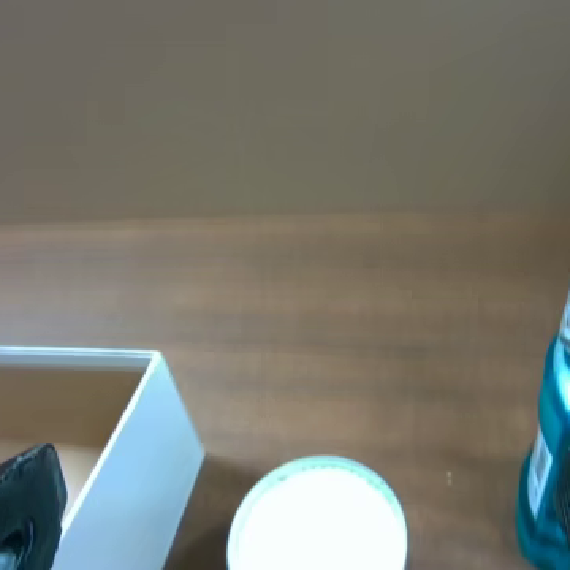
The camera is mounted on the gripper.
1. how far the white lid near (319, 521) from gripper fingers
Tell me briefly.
approx 15.5 centimetres
